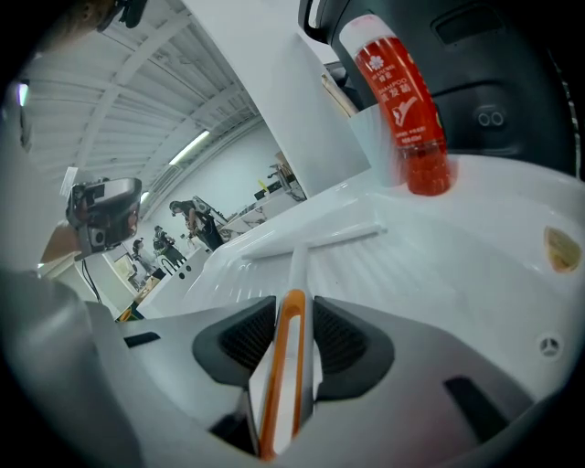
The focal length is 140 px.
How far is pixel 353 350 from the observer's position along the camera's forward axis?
0.06 meters

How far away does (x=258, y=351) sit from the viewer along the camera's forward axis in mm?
77

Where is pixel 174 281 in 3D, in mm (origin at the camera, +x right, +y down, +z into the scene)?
(-1843, 787, 1680)

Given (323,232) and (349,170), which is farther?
(349,170)

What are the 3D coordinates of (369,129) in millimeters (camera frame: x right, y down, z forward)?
(104, -138, 146)

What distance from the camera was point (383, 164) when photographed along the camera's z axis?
0.17 metres

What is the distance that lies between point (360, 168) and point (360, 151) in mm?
54

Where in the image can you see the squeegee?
[291, 357]

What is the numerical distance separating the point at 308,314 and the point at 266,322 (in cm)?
3.3

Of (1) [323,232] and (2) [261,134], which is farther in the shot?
(2) [261,134]

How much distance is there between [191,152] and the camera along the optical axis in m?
2.95

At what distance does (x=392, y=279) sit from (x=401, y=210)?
8.7 centimetres

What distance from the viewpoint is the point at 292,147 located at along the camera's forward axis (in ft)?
1.18

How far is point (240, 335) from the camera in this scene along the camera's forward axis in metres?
0.07

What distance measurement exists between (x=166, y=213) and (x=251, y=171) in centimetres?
315.8

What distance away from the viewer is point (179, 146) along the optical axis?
222.6 centimetres

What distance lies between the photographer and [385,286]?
0.12 m

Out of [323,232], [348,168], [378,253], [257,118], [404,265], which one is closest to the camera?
[404,265]
